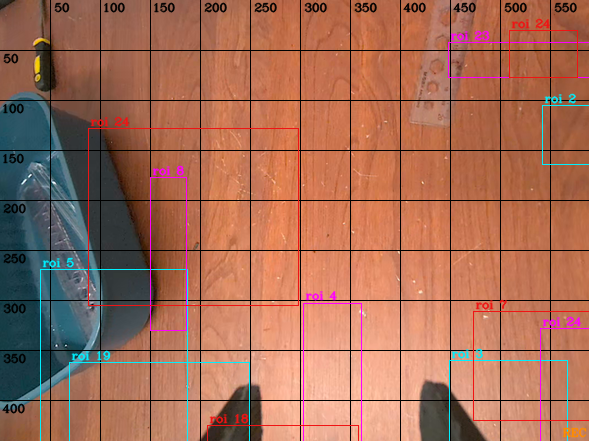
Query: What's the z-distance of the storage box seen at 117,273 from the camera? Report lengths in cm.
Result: ~33.4 centimetres
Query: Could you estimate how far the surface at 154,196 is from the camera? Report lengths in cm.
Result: ~37.7 centimetres
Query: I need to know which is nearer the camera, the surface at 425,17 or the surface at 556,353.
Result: the surface at 556,353
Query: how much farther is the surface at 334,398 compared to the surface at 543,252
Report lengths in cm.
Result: ~5.9 centimetres
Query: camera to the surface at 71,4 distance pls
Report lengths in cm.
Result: ~44.8 centimetres
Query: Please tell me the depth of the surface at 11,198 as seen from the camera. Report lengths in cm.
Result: ~45.1 centimetres
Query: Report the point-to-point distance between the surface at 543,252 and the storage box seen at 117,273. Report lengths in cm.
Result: ~32.6 centimetres
